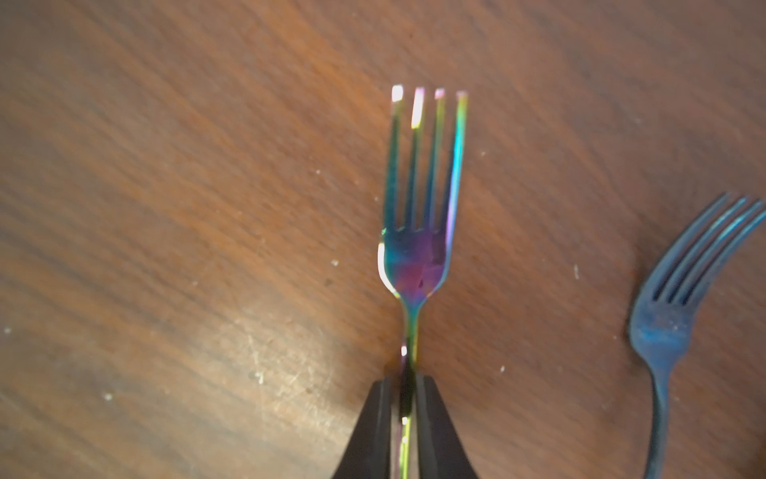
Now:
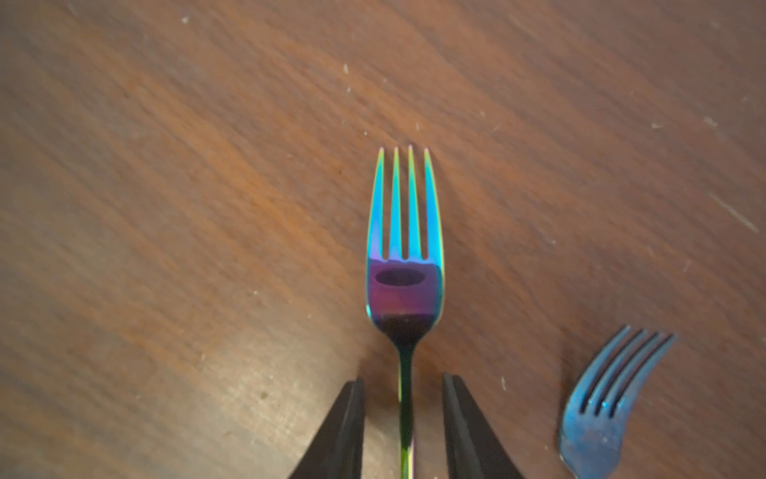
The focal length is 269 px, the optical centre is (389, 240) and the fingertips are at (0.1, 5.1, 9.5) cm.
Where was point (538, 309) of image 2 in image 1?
[617, 194]
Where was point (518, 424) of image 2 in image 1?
[588, 313]
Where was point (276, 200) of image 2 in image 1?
[339, 67]
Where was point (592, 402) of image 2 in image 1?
[666, 290]
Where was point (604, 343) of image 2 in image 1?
[681, 230]
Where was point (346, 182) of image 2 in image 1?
[418, 47]
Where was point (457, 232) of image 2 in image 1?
[536, 108]
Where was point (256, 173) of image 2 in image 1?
[317, 34]
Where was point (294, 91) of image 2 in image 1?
out of view
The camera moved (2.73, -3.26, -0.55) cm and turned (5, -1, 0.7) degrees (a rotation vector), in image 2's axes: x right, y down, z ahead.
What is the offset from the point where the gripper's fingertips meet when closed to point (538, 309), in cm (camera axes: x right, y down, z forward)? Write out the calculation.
Match in image 1: (617, 194)
Lens distortion: small, but non-square pixels can throw off triangulation
Depth ≈ 10.2 cm
Right of the camera ≈ 5.7 cm
Down from the camera ≈ 2.4 cm
From the fingertips = (right, down, depth) - fingertips = (5.7, 2.4, 10.2) - (0.1, 5.1, 9.5) = (5.6, -2.7, 0.7) cm
If I closed now, would that point be between the fingertips? no
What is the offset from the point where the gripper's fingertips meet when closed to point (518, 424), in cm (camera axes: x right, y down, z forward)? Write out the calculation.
Match in image 1: (588, 313)
Lens distortion: small, but non-square pixels can throw off triangulation
Depth ≈ 10.1 cm
Right of the camera ≈ 4.8 cm
Down from the camera ≈ 6.5 cm
From the fingertips = (right, down, depth) - fingertips = (4.8, 6.5, 10.1) - (0.1, 5.1, 9.5) = (4.7, 1.4, 0.6) cm
If I closed now, would that point be between the fingertips? maybe
